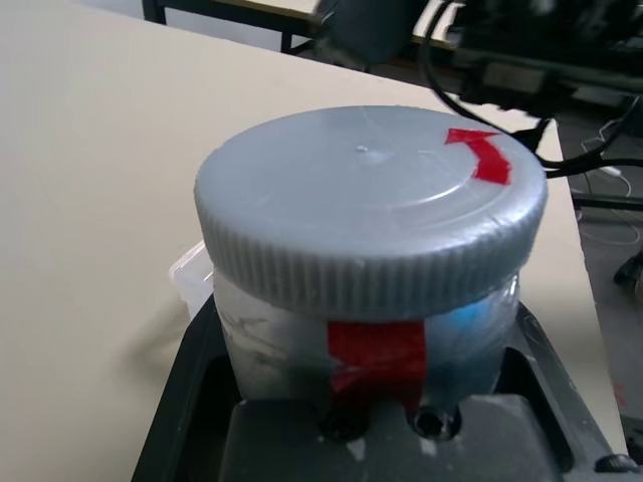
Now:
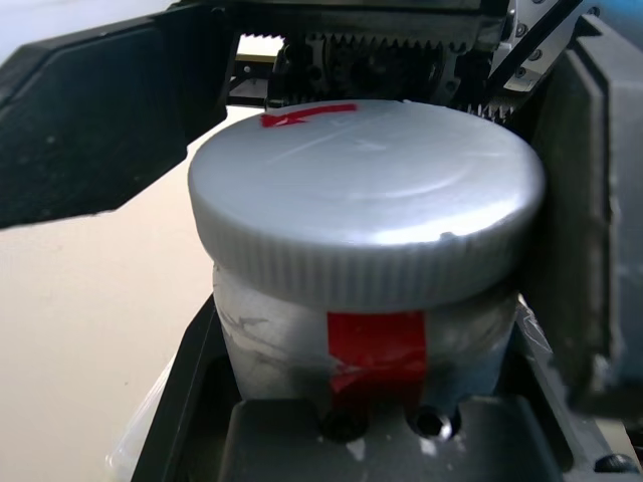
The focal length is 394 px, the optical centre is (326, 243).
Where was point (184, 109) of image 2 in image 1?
out of view
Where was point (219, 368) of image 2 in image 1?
on the gripper
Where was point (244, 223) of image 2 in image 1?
moved
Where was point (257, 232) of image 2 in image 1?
moved
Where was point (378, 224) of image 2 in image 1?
moved
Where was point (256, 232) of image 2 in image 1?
moved
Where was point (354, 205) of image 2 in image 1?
moved
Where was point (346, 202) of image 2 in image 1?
moved
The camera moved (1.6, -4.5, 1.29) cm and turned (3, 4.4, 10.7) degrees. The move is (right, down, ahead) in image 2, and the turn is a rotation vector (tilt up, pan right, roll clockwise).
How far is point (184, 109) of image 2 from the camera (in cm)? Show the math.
Same point in image 1: out of view, so can't triangulate
Depth: about 9.5 cm
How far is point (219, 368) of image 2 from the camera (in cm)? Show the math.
Same point in image 1: it moves with the camera, so can't triangulate
Depth: about 8.7 cm
